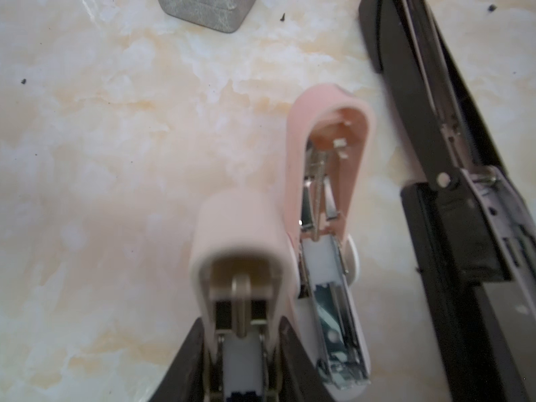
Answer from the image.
How far forward is the black stapler at 477,208, measured from the fingertips along where the gripper points?
Answer:
18 millimeters
Aligning with the black stapler at 477,208. Lateral correction? Vertical correction?
Answer:
97 millimeters right, 44 millimeters up
The bare metal channel at 334,313 sideways from the fingers: how far?
Answer:
40 millimeters right
Depth reading at the bare metal channel at 334,313?
Answer:
93 millimeters
